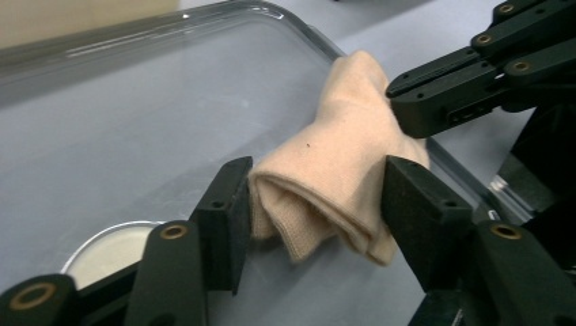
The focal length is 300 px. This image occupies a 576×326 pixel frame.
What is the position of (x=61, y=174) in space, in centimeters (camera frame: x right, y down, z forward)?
(-7.8, 0.4, 10.0)

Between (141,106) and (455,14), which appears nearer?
(141,106)

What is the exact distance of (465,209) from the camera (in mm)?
62

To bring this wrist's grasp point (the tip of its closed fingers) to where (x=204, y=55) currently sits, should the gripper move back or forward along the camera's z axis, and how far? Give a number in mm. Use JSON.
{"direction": "forward", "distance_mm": 35}

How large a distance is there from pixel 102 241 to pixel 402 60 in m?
0.202

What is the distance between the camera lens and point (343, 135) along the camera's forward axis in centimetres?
8.7

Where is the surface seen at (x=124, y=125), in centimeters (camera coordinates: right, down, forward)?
(-6.5, -1.5, 11.6)

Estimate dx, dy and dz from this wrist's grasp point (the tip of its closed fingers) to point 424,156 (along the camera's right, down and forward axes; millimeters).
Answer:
(45, -10, 5)

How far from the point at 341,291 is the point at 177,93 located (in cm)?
10.8

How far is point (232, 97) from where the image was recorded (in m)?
0.140

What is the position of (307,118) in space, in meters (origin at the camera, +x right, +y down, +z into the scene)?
(0.010, -0.022, 0.147)

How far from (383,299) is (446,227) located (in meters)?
0.061

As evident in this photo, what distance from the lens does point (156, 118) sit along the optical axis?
0.122m

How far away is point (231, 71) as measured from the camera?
149 mm

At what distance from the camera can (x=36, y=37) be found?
0.116 meters

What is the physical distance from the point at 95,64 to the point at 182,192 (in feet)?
0.233

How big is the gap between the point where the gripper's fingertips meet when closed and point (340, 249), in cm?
2.9

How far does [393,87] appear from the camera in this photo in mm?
119

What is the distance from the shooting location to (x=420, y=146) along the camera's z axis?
0.398 feet

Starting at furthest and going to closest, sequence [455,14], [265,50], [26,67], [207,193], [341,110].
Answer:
[455,14], [265,50], [26,67], [341,110], [207,193]

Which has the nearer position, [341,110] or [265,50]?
[341,110]

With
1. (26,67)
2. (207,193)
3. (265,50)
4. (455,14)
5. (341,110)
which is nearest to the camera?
(207,193)

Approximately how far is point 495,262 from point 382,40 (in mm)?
190

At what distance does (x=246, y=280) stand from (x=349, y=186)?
5.0 centimetres

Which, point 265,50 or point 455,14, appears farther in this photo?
point 455,14

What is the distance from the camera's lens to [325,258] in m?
0.113

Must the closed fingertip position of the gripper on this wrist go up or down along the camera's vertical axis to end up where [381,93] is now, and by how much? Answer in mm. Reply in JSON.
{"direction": "up", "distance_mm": 34}
